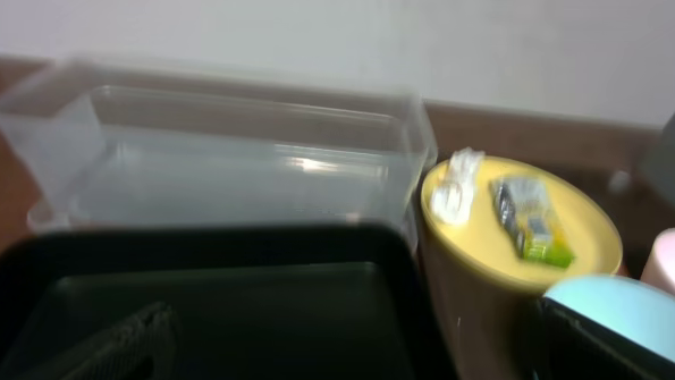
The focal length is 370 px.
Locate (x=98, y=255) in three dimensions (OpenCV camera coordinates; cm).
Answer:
(-17.4, 4.8, 27.2)

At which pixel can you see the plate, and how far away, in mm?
[573, 229], 362 mm

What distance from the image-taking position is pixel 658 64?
0.54 meters

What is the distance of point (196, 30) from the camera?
54.8 cm

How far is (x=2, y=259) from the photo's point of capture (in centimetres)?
23.8

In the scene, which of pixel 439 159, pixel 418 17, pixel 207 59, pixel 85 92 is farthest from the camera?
pixel 207 59

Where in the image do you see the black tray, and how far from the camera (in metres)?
(210, 313), 0.260 metres

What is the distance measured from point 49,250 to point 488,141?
0.49 m

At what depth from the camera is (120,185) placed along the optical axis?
296 millimetres

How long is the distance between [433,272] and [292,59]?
0.40 m

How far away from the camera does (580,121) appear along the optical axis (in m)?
0.59

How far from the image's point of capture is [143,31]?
0.55m

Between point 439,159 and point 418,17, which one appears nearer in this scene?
point 439,159

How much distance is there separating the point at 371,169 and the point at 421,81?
367 mm

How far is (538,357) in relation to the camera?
89 mm

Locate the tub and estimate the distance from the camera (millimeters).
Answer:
[234,154], 261 millimeters

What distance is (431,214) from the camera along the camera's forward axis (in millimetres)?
352

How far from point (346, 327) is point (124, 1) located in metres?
0.55

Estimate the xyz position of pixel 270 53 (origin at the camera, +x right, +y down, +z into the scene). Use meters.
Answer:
(-0.102, -0.207, 0.563)

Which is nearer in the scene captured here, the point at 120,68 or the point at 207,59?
the point at 120,68
